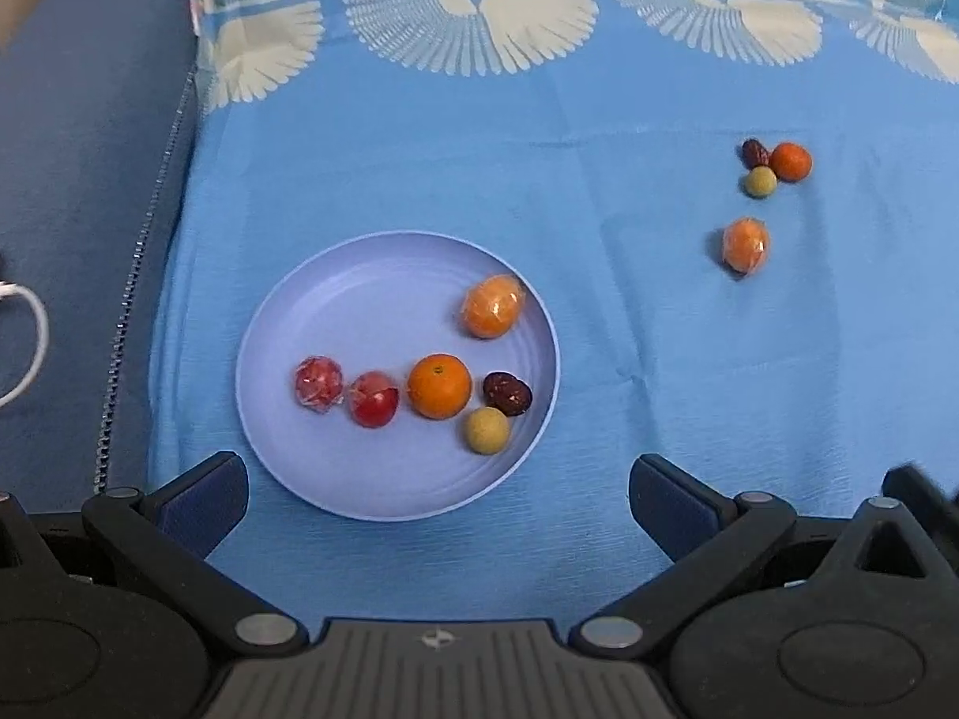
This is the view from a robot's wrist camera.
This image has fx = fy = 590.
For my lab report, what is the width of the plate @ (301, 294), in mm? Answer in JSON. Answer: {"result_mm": 202}
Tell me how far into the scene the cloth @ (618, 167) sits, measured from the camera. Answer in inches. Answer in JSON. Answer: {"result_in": 18.1}
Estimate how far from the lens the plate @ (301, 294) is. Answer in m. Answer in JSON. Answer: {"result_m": 0.397}
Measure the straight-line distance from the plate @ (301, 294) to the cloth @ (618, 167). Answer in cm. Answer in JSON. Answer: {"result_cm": 27.3}
